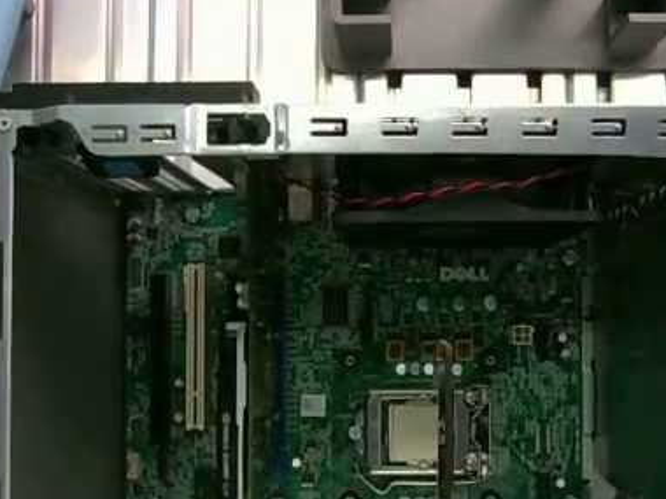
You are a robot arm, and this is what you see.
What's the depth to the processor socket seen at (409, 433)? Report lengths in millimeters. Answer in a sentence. From the viewpoint of this photo, the processor socket seen at (409, 433) is 357 millimeters away.
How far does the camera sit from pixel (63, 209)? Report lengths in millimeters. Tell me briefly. The image puts pixel (63, 209) at a depth of 302 millimeters.
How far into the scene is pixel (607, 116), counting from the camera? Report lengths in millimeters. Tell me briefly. Pixel (607, 116) has a depth from the camera of 214 millimeters.
